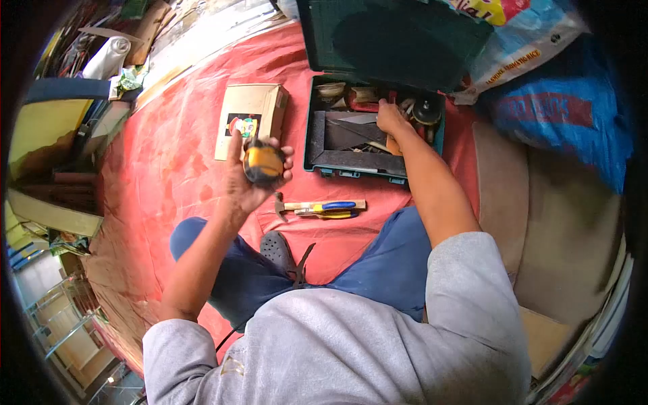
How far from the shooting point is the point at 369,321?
25.4 cm

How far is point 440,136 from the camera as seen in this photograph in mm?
539

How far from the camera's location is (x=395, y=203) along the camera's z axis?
2.113 ft

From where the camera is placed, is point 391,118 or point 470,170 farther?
point 470,170

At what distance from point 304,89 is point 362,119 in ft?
0.733

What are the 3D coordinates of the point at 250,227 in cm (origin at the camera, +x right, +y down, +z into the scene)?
(-27.5, 8.5, 74.8)

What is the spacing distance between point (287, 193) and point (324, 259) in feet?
0.884

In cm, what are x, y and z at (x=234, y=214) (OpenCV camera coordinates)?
(-15.5, 1.7, 34.0)

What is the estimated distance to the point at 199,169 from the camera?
725mm

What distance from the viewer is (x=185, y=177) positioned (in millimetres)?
733

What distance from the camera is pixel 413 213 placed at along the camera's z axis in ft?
1.273

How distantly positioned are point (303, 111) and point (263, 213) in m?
0.373

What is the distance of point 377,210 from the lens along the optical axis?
2.161 ft

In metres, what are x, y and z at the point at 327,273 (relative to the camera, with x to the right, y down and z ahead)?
(0.016, 0.251, 0.744)

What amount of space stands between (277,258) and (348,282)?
34.0 cm

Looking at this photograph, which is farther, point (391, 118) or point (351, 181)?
point (351, 181)

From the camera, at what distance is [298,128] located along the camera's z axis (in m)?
0.643

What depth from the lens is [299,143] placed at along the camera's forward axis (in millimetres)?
650

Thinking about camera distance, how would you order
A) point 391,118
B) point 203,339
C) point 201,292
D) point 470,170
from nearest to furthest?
point 203,339
point 201,292
point 391,118
point 470,170

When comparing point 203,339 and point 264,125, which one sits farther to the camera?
point 264,125

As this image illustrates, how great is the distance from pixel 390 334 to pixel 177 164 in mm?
936

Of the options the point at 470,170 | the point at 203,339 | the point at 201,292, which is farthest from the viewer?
the point at 470,170

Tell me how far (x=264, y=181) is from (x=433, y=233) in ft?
0.952
